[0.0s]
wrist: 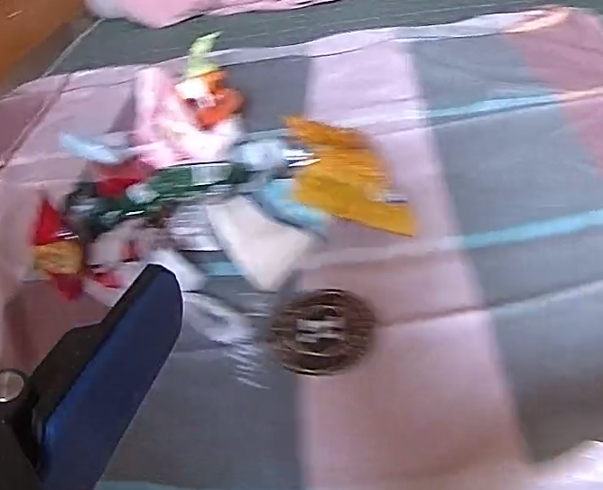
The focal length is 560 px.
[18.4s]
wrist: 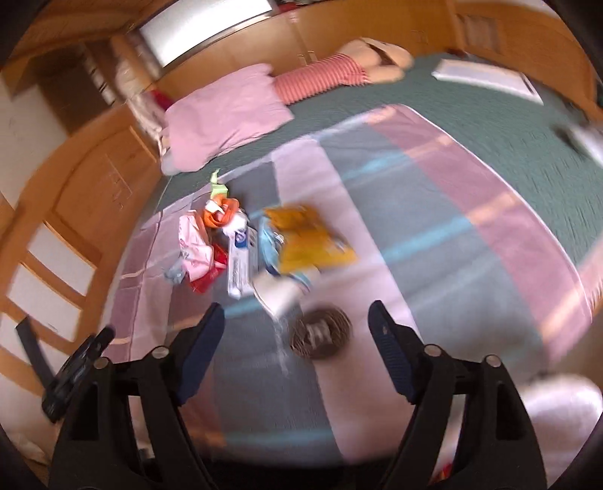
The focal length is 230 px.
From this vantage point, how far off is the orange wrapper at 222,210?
Approx. 42.4 cm
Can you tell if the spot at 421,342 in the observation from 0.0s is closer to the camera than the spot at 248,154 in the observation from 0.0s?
Yep
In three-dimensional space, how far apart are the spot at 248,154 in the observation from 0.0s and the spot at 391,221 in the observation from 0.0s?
Approx. 14.3 cm
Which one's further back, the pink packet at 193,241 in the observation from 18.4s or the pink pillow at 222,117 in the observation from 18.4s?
The pink pillow
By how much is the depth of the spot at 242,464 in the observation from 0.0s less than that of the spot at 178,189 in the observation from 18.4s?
43.5 cm
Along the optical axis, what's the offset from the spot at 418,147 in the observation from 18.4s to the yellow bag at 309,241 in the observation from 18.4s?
Approx. -13.9 cm
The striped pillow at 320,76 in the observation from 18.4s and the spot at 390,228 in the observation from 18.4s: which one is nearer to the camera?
The spot at 390,228 in the observation from 18.4s
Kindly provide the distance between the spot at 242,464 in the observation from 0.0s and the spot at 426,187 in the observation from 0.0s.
Approx. 29.3 cm
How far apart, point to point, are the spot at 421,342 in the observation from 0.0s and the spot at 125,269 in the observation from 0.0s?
Approx. 22.3 cm
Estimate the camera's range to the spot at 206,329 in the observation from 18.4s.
Approx. 9.0 cm
